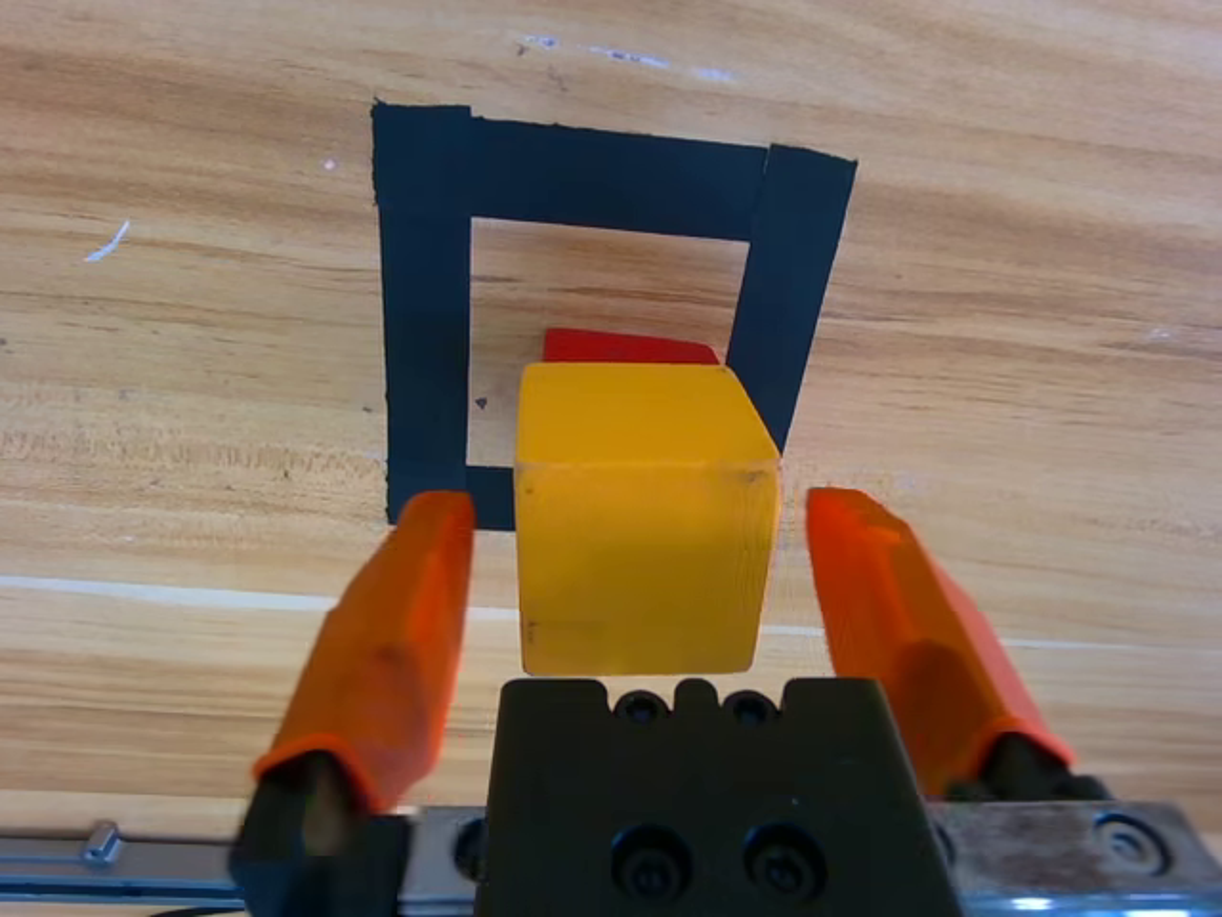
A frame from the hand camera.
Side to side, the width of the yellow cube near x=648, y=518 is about 3.9 centimetres.
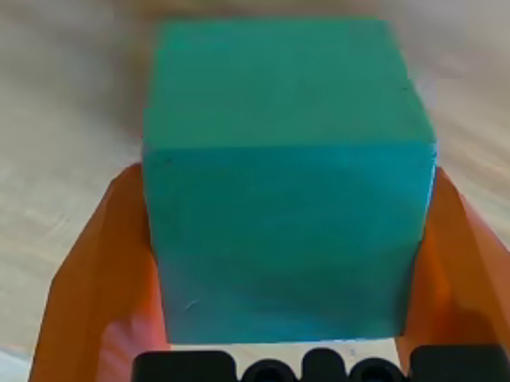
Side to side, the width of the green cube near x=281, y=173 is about 4.1 centimetres.
